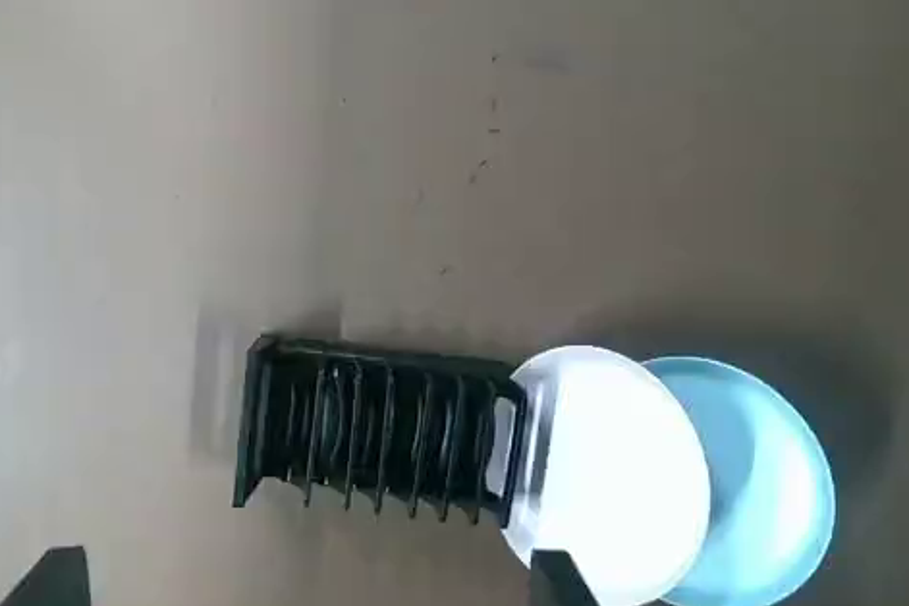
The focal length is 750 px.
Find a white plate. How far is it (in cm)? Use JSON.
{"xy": [612, 485], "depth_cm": 56.3}
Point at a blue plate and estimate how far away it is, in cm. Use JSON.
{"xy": [771, 518], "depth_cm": 52.3}
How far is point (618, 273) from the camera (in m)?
0.603
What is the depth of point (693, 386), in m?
0.556
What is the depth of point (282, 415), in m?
0.589
